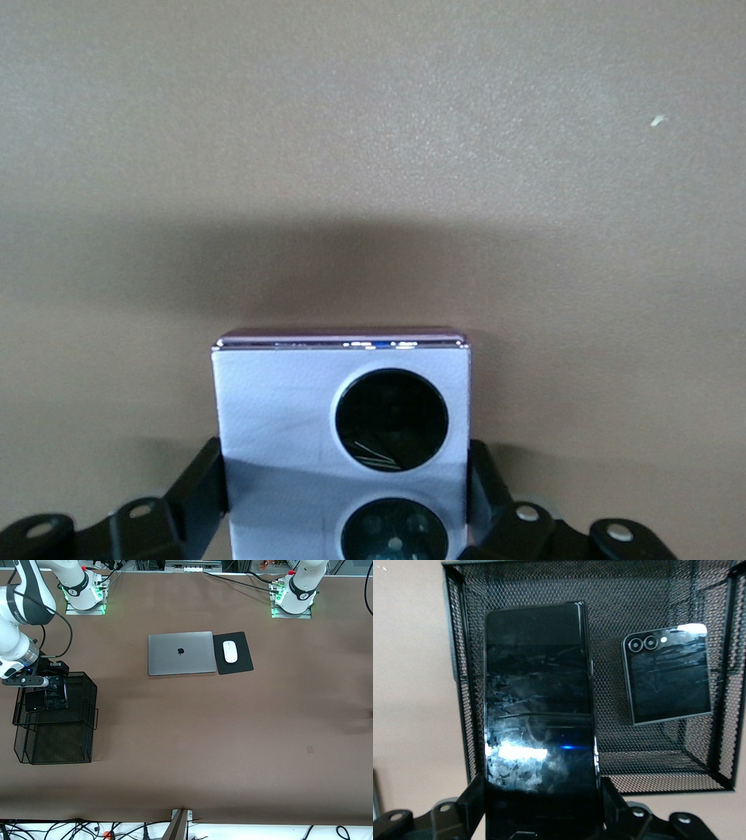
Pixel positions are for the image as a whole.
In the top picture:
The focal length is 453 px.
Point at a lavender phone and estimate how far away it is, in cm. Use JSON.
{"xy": [345, 438], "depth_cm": 12.8}
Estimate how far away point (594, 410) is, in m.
0.140
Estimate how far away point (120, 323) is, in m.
0.140
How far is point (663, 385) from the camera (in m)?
0.138
